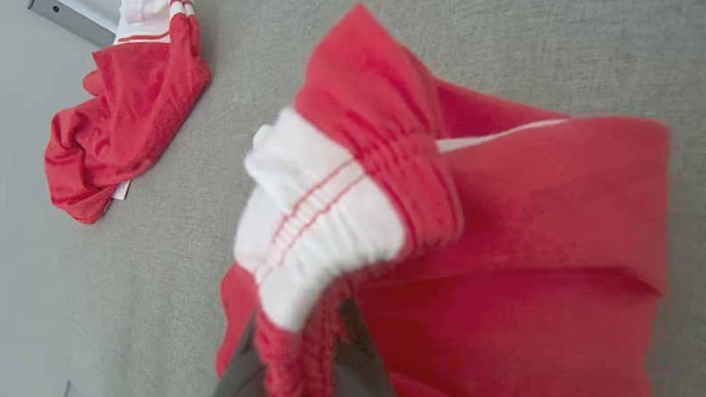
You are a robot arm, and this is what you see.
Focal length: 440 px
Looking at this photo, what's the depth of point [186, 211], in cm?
28.5 cm
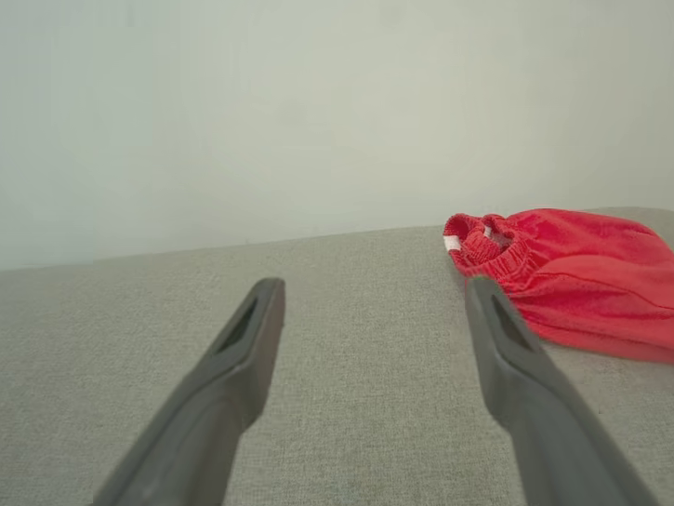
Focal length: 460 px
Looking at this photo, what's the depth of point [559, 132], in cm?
54.8 cm
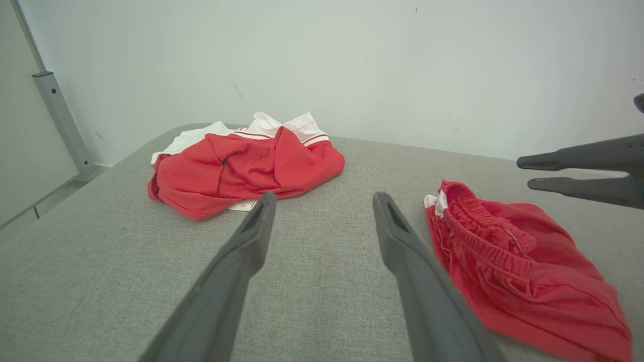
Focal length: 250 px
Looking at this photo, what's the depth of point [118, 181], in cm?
30.4 cm
